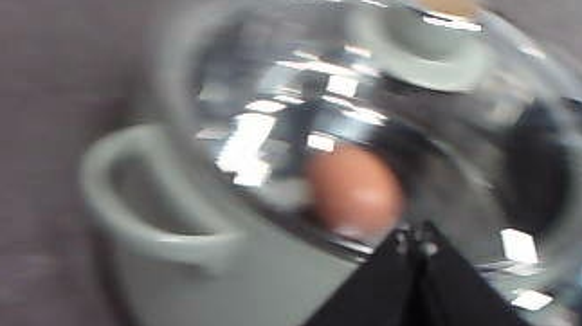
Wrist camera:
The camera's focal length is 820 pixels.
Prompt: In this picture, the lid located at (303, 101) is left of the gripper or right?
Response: left

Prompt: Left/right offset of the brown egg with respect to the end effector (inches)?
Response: 1.2 inches left

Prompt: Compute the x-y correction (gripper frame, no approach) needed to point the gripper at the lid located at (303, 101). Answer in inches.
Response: 2.7 inches left, then 4.4 inches down

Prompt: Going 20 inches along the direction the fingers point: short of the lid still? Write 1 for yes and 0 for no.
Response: 0

